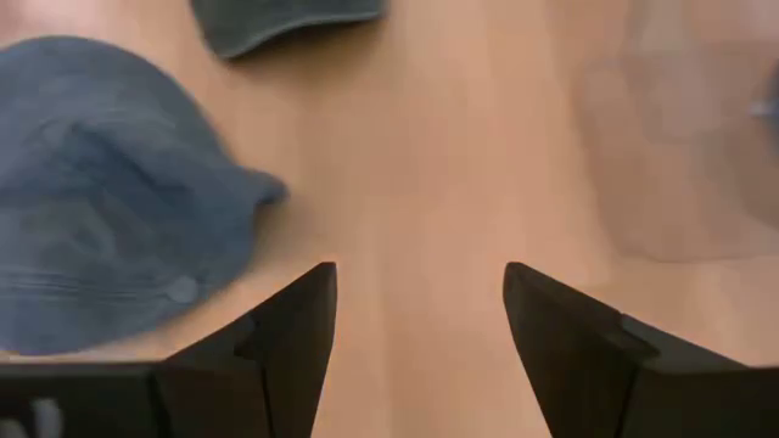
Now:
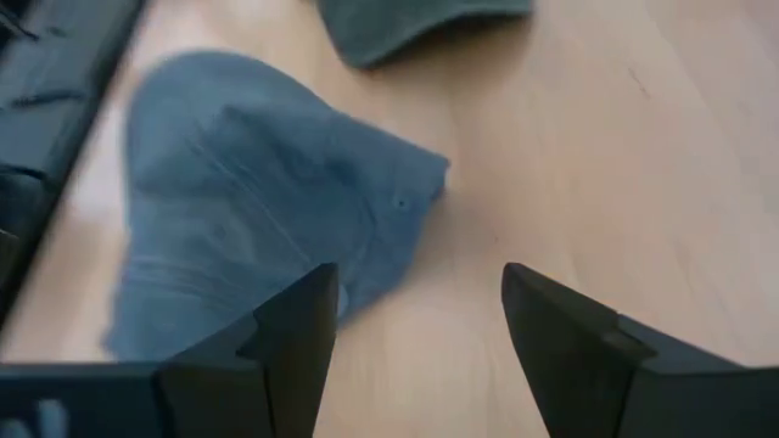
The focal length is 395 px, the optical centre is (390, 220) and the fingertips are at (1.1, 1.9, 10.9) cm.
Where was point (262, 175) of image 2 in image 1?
[119, 184]
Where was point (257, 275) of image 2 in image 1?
[122, 273]
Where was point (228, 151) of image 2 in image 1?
[81, 162]
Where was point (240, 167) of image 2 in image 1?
[97, 176]
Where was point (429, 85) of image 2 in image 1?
[285, 81]
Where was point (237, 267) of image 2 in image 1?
[104, 268]
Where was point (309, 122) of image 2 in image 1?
[151, 144]
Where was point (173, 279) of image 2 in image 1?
[41, 285]
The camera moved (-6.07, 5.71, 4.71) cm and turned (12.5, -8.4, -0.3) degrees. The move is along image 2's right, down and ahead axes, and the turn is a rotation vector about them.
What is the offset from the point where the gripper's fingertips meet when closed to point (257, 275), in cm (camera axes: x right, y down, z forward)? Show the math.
Match in image 1: (122, 273)
Lens distortion: small
Without the rotation = (122, 273) rotated by (-12.5, 8.4, 0.3) degrees = (188, 355)
Disparity in y = 355 - 275 = 80 px
Pixels from centre = 355 - 220 = 135 px
Depth = (focal length * move down - pixels from centre * move ahead) / disparity = (395 * 5.71 - 135 * 4.71) / 80 = (2255.45 - 635.85) / 80 = 1619.6 / 80 = 20.2 cm
Right of the camera = (x - centre x) * depth / focal length = (257 - 390) * 20.2 / 395 = -6.8 cm
Down from the camera = (y - centre y) * depth / focal length = (275 - 220) * 20.2 / 395 = 2.8 cm
Offset = (right, down, depth) - fingertips = (-6.8, 2.8, 20.2) - (1.1, 1.9, 10.9) = (-7.9, 0.9, 9.3) cm
Between the fingers? no
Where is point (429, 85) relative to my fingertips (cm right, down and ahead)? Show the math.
Match in image 1: (285, 81)
Lens distortion: small
Without the rotation = (285, 81) rotated by (-12.5, 8.4, 0.3) degrees = (349, 174)
Disparity in y = 174 - 85 = 89 px
Pixels from centre = 174 - 220 = -46 px
Depth = (focal length * move down - pixels from centre * move ahead) / disparity = (395 * 5.71 - (-46) * 4.71) / 89 = (2255.45 - (-216.66)) / 89 = 2472.11 / 89 = 27.8 cm
Right of the camera = (x - centre x) * depth / focal length = (429 - 390) * 27.8 / 395 = 2.7 cm
Down from the camera = (y - centre y) * depth / focal length = (85 - 220) * 27.8 / 395 = -9.5 cm
Offset = (right, down, depth) - fingertips = (2.7, -9.5, 27.8) - (1.1, 1.9, 10.9) = (1.6, -11.4, 16.9) cm
Between the fingers? no
